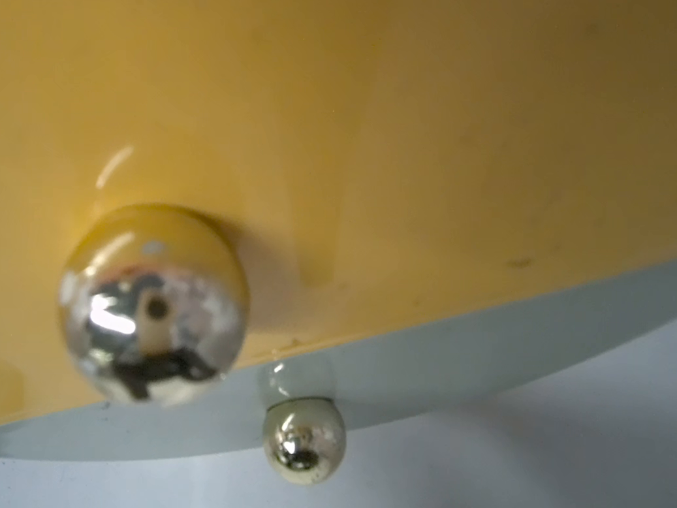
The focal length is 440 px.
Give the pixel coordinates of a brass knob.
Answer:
(151,304)

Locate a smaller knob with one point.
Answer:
(305,444)

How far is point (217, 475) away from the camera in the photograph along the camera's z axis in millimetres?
170

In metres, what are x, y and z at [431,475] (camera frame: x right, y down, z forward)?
(0.032, 0.075, 0.162)

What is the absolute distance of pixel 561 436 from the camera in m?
0.17

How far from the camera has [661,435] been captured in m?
0.16

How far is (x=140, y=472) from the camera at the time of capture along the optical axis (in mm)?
173

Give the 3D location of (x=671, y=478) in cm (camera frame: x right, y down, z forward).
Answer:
(10.2, 6.7, 15.5)

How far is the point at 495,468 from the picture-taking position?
0.16 metres

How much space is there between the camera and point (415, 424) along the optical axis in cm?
17.2

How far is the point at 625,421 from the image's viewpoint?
0.542 ft

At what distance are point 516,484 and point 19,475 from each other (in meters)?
0.21

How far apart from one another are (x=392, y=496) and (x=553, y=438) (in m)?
0.06

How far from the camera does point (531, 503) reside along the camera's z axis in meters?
0.15
